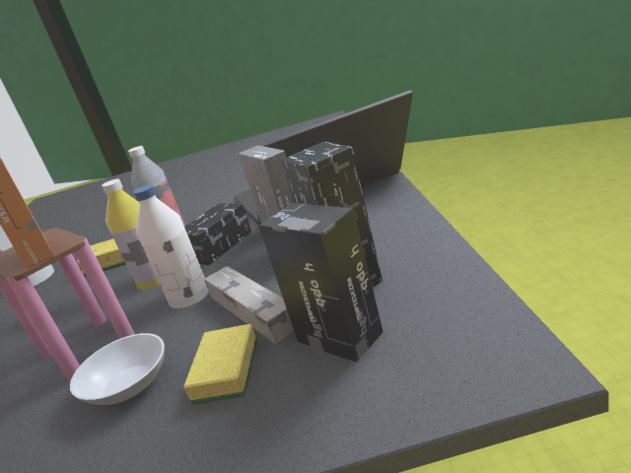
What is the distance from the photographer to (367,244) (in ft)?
2.31

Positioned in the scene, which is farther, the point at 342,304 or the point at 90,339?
the point at 90,339

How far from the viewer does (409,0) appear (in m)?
3.23

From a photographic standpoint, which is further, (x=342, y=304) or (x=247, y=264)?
(x=247, y=264)

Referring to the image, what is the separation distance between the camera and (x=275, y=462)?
0.50 m

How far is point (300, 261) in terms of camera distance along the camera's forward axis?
1.866 ft

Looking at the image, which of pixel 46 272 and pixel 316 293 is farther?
pixel 46 272

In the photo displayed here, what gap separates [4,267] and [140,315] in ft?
0.72

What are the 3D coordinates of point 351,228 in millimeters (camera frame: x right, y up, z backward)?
(40, 9, -562)

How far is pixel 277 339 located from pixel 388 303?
0.516 ft

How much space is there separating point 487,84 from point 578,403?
3.17 metres

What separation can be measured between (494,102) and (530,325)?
121.05 inches

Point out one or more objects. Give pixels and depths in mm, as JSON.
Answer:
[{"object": "box", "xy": [250, 303], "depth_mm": 703}]

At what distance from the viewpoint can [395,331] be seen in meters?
0.63

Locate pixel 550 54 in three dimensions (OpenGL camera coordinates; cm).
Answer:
(142.5, 110.2, -307.7)

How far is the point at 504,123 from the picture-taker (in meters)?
3.38

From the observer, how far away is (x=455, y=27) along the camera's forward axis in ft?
10.52

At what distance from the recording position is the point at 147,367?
69.0cm
